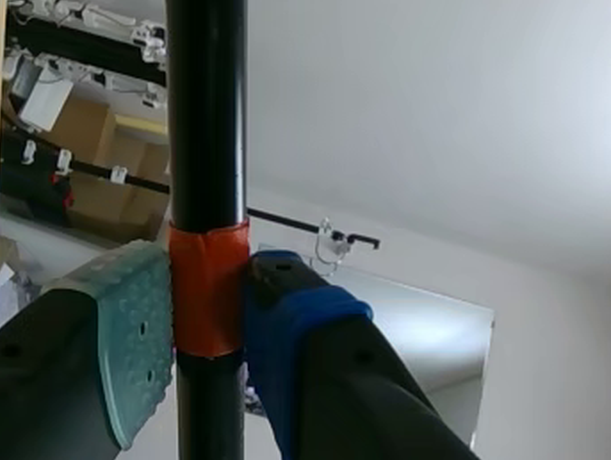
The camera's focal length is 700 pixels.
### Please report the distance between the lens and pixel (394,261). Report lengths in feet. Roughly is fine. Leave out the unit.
9

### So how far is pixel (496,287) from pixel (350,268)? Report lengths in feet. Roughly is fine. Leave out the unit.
2

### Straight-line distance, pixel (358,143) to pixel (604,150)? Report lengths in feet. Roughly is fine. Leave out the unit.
2

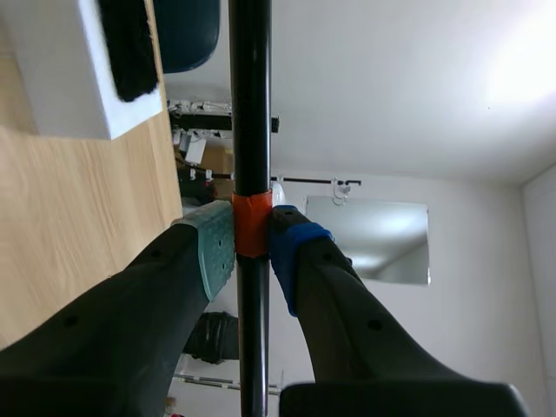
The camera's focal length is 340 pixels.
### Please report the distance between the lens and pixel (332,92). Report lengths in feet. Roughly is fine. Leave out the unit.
6

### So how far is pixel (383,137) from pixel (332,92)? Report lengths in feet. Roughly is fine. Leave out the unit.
2

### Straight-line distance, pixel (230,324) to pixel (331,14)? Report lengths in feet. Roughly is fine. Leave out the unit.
6

